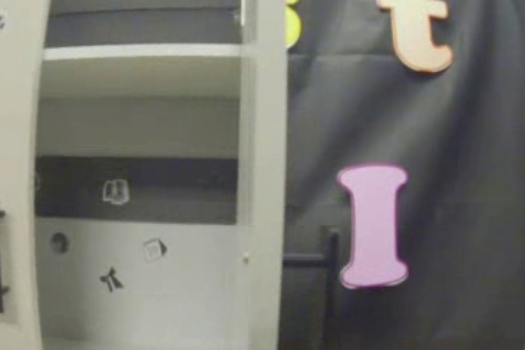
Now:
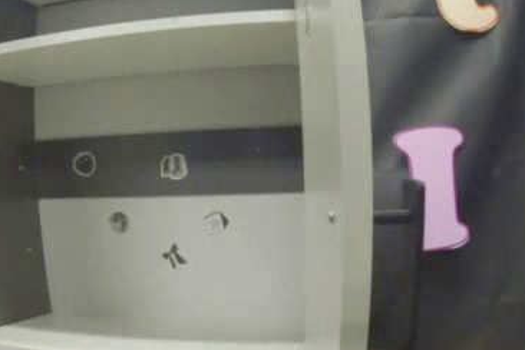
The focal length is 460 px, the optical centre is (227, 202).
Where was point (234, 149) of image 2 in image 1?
[175, 178]
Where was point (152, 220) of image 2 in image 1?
[92, 243]
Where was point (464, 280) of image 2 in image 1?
[395, 317]
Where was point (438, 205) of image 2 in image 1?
[375, 243]
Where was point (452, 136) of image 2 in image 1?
[396, 175]
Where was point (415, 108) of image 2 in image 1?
[361, 145]
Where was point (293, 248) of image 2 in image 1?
[227, 278]
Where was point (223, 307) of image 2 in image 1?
[155, 332]
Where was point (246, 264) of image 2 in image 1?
[179, 291]
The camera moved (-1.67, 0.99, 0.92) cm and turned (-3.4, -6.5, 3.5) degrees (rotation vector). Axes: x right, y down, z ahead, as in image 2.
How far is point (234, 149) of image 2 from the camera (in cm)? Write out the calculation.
In image 1: (175, 178)
Lens distortion: too large to triangulate
Depth ≈ 81.4 cm
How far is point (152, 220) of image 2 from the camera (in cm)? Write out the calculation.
In image 1: (92, 243)
Lens distortion: too large to triangulate
Depth ≈ 84.8 cm
